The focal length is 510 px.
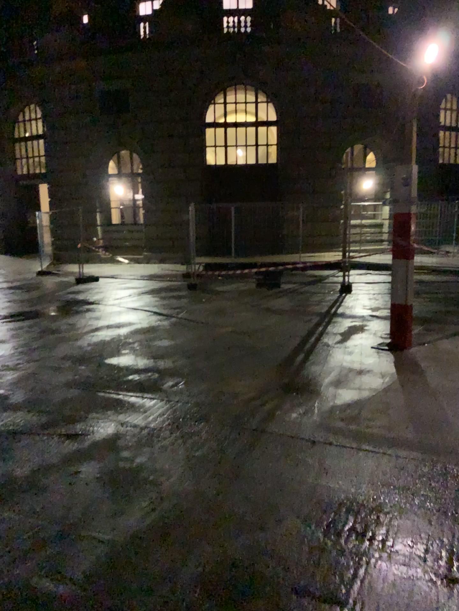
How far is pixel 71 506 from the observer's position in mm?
2518

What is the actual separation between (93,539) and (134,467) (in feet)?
2.23

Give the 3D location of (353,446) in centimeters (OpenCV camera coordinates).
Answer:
(78, 92, 318)

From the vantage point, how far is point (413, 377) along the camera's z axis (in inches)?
181

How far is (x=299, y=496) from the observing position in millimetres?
2602

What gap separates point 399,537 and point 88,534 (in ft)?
4.55

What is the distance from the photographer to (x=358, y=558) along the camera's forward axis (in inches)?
83.9

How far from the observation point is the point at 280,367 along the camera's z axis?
16.0 ft

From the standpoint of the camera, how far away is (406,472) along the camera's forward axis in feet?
9.32

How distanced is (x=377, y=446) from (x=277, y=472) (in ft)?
2.42

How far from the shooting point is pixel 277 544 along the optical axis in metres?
2.22

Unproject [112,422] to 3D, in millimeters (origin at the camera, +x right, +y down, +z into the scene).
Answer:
(-814, 868, 3570)

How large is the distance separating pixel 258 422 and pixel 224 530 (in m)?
1.29

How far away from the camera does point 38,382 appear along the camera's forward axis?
4.45 m

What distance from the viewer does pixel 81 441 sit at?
129 inches

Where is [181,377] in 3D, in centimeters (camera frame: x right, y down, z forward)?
(-42, 71, 461)

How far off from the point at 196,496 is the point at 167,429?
0.89 meters
